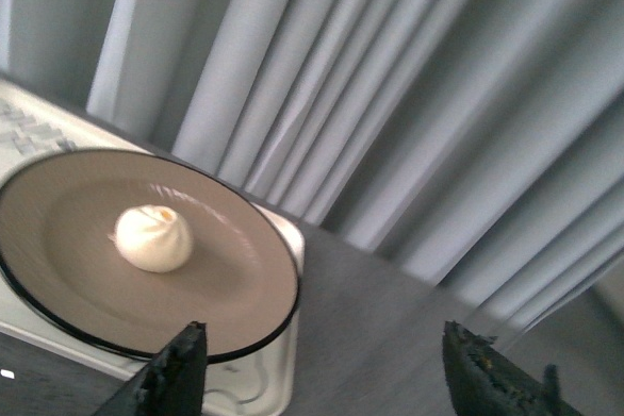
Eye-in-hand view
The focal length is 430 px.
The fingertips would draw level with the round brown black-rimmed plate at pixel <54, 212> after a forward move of 20 centimetres.
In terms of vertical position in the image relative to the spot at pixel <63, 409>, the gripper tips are further up.
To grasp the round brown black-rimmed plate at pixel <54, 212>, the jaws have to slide left.
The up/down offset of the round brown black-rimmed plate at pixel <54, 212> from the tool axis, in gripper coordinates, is 7 centimetres down.
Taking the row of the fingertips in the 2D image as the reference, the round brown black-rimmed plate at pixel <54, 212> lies above it.
